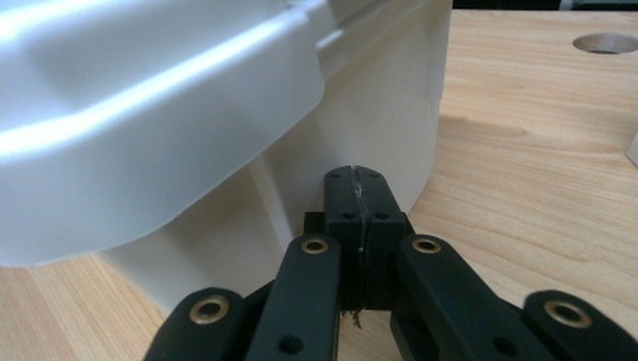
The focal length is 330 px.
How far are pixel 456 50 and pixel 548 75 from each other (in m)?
0.096

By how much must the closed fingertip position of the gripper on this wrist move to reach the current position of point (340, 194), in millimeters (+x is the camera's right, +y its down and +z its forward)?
(-3, -3, -24)

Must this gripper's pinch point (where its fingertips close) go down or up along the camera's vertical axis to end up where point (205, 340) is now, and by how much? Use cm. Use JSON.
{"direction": "down", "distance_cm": 1.9}

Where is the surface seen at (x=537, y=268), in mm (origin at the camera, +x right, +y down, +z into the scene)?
(104, 42, 154)

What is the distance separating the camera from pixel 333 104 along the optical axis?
3.54 inches

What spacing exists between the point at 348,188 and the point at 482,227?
0.391 feet

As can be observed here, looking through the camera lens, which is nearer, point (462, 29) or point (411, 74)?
point (411, 74)

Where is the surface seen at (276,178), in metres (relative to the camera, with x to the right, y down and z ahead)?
(-0.011, 0.000, 0.083)

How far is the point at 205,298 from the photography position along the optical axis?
6.0cm

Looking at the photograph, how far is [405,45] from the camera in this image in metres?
0.115

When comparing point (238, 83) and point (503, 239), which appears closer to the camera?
point (238, 83)

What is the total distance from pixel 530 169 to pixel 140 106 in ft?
0.720

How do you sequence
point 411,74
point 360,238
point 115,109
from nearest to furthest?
point 115,109, point 360,238, point 411,74

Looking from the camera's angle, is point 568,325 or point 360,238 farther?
point 360,238

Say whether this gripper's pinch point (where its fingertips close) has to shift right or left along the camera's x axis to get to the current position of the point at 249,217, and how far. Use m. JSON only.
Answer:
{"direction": "left", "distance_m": 0.026}

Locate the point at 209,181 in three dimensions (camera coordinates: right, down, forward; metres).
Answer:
(-0.020, 0.000, 0.061)

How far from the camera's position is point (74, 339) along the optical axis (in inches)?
6.68

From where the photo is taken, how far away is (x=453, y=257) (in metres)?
0.067

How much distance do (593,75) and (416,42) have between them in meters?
0.236

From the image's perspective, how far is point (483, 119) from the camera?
0.248 meters

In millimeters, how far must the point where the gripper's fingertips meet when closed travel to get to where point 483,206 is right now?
114

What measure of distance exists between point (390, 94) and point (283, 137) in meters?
0.055

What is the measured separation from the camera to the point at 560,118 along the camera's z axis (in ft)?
0.763

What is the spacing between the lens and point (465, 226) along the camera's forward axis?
179 mm

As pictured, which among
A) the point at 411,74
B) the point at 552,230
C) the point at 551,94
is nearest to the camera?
the point at 411,74

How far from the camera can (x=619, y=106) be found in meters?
0.232

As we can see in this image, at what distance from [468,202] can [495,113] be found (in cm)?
10.0
